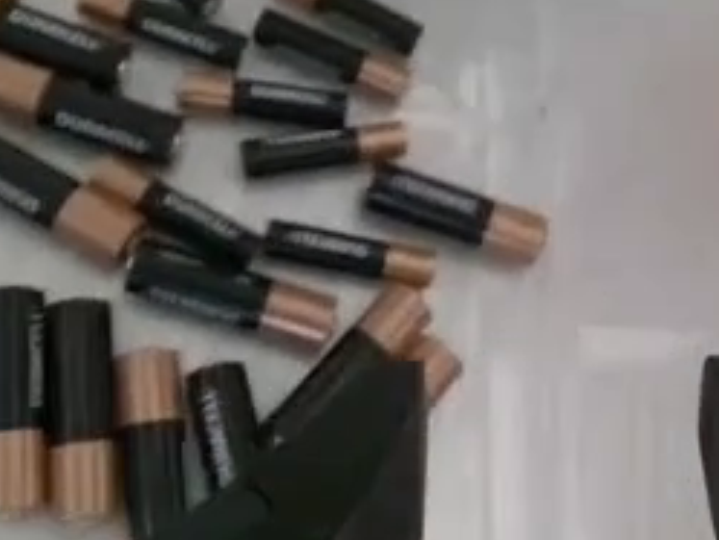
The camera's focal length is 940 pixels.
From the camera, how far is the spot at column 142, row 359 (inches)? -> 8.5 in.
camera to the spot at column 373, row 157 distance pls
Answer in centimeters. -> 24.8 cm.
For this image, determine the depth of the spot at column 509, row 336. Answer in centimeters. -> 24.5 cm.
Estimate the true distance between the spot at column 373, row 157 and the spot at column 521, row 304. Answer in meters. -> 0.056 m.
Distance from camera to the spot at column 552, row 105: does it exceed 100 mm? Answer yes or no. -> Yes.
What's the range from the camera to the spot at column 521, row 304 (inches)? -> 9.8 in.
